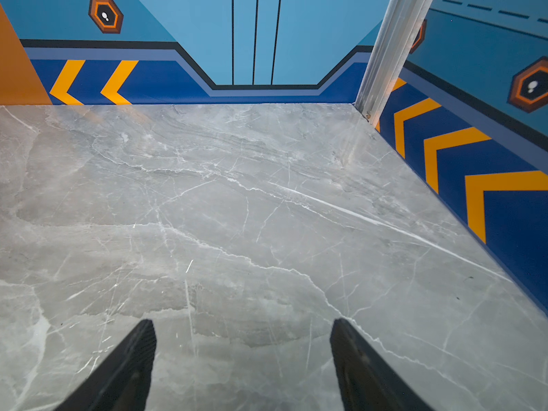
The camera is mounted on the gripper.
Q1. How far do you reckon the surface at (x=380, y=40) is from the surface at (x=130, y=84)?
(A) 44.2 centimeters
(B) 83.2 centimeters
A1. (A) 44.2 centimeters

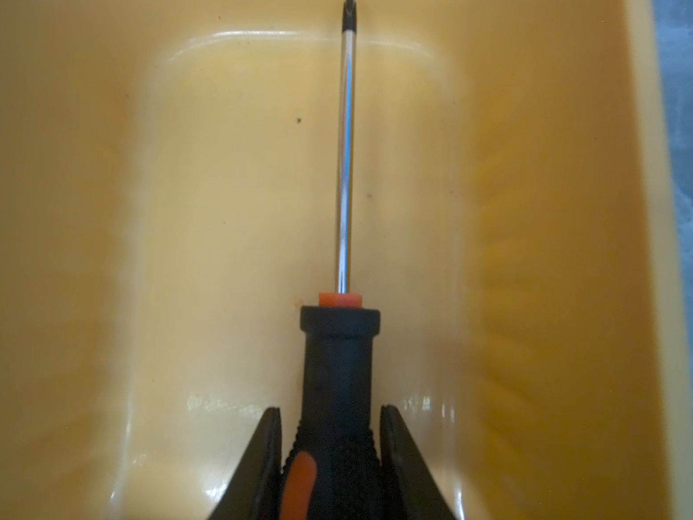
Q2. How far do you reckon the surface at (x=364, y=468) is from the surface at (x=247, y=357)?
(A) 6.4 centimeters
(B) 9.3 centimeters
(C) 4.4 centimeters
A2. (A) 6.4 centimeters

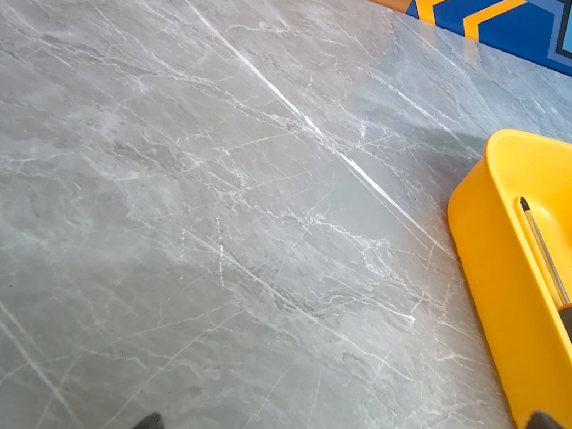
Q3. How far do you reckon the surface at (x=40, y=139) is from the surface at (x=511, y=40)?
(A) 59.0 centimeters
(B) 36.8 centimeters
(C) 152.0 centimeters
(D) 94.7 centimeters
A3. (A) 59.0 centimeters

